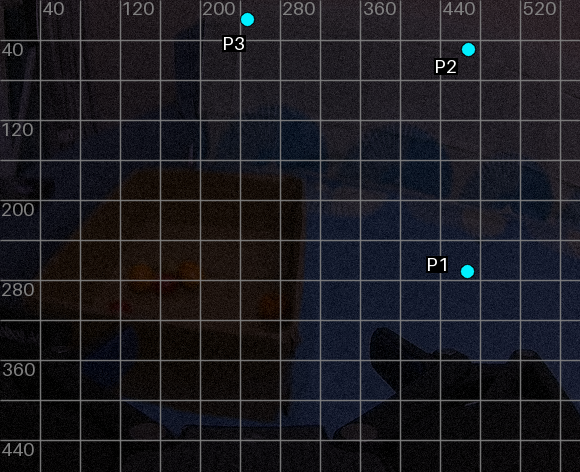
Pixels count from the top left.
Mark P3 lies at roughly 74.3 cm from the camera.
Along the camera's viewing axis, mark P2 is 67.6 cm out.
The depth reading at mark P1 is 58.8 cm.
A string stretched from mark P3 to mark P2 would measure 52.3 cm.
